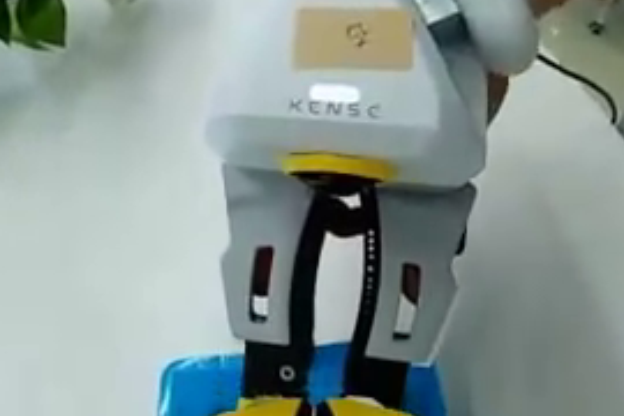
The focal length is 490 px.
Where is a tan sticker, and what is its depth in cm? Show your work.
Pixel: (333, 38)
Edge pixels: (294, 37), (412, 40)
Size in the image = sqrt((412 - 294)^2 + (40 - 37)^2) = 118 px
Actual size: about 2.5 cm
Depth = focal length * actual size / size in the image = 490 * 2.5 / 118 = 10.4 cm
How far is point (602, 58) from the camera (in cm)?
178.1
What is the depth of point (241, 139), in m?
0.106
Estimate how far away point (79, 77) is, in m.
0.539
